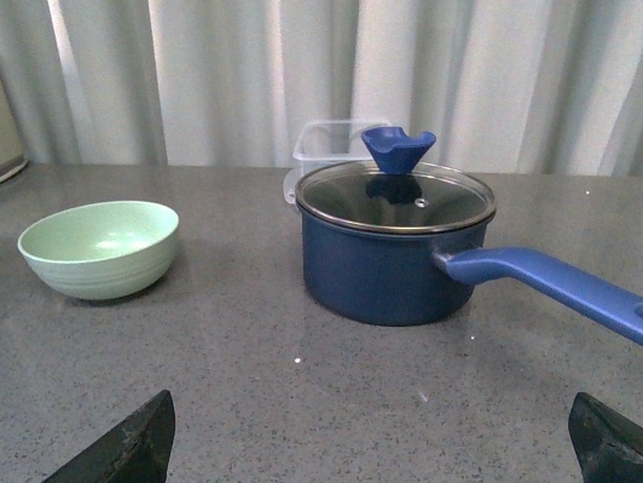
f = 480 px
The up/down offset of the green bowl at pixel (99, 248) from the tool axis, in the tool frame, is 126 millimeters down.
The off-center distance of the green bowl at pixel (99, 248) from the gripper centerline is 230 millimeters left.
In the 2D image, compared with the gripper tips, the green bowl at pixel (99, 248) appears higher.
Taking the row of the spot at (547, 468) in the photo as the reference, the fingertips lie above it.
